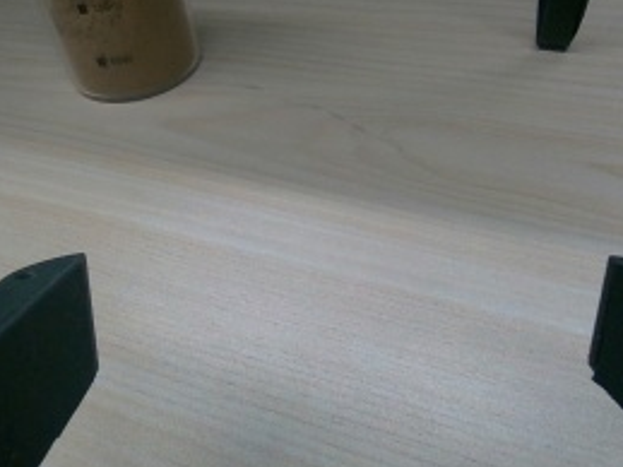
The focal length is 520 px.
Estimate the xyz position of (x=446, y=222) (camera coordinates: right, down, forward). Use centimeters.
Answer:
(6.4, -0.5, 25.0)

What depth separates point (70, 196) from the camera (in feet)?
0.919

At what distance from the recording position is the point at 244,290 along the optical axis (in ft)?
0.748

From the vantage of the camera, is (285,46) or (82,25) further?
(285,46)

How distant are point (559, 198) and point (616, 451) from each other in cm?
12.3

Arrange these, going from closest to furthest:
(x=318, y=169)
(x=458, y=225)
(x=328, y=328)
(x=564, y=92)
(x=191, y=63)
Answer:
(x=328, y=328) < (x=458, y=225) < (x=318, y=169) < (x=564, y=92) < (x=191, y=63)

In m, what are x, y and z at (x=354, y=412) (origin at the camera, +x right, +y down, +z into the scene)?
(0.015, 0.064, 0.186)

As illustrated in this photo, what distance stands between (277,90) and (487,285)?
0.193m

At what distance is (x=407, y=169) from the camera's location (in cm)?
27.8

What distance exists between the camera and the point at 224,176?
28.3 centimetres

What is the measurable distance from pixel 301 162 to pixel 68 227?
12.7cm

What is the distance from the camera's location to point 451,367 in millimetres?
197

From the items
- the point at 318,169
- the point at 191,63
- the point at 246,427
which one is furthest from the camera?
the point at 191,63

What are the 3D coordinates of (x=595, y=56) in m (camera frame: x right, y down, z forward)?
(0.185, -0.116, 0.347)

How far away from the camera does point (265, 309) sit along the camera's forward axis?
220 millimetres

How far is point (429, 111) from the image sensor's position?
1.031ft

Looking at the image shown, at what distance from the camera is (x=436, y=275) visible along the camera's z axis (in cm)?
22.8

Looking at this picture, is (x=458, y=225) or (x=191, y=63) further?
(x=191, y=63)

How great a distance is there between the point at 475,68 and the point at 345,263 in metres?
0.188

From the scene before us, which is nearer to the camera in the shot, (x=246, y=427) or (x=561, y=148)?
(x=246, y=427)

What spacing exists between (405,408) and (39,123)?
29.0 centimetres

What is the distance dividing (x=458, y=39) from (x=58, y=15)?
265 mm

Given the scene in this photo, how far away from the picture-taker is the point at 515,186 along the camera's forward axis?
264 mm
